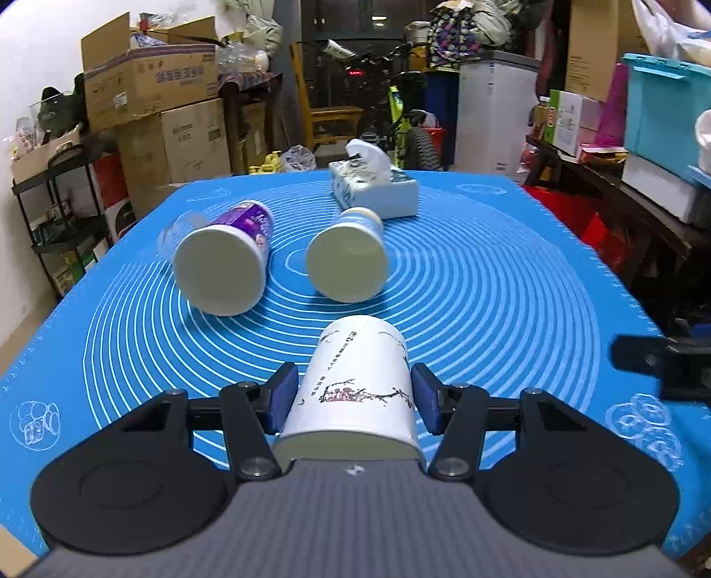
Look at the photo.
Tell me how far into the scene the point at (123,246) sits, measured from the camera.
about 15.4in
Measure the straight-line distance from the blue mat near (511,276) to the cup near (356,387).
about 10.1in
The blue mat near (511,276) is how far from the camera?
about 12.2in
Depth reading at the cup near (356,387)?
about 4.4in
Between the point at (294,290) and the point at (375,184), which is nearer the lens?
the point at (294,290)
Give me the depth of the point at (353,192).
about 15.2in
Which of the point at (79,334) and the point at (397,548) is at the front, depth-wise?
the point at (397,548)
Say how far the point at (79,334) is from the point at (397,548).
about 13.7in
